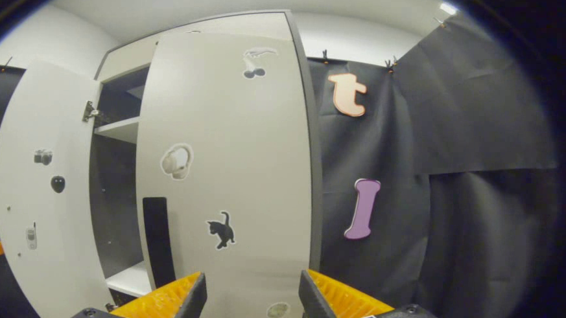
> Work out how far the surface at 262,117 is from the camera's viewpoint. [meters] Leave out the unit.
0.333
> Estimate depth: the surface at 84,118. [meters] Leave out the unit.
0.298
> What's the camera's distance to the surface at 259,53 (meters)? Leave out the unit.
0.358
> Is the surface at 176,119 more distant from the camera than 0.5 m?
no
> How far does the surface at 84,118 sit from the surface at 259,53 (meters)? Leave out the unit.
0.411
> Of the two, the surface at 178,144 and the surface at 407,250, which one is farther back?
surface at 407,250
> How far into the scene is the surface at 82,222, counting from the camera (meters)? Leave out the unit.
0.264
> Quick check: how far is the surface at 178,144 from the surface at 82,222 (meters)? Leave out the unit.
0.306
